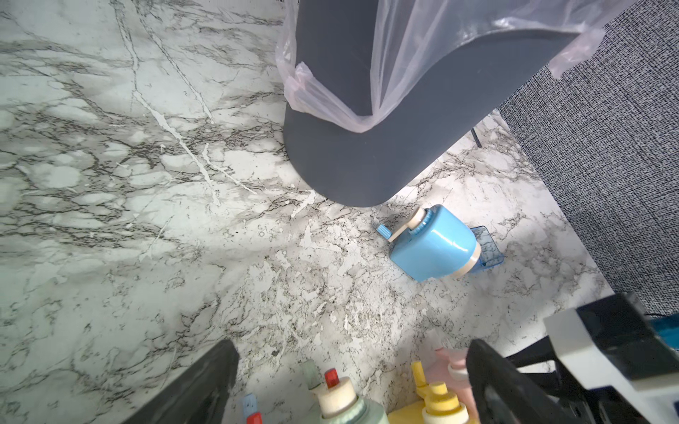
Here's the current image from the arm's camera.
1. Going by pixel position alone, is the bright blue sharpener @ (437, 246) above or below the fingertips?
In the shot, the bright blue sharpener @ (437, 246) is above the fingertips.
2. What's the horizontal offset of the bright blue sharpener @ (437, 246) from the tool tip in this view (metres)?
0.093 m to the right, approximately.
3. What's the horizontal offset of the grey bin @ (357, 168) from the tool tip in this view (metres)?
0.010 m to the right, approximately.
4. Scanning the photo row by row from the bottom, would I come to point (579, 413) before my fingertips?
Yes.
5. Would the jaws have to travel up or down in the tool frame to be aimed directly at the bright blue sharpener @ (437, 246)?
It's down.
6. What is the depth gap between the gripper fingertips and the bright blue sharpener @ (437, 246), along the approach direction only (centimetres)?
Around 14.4 cm to go.
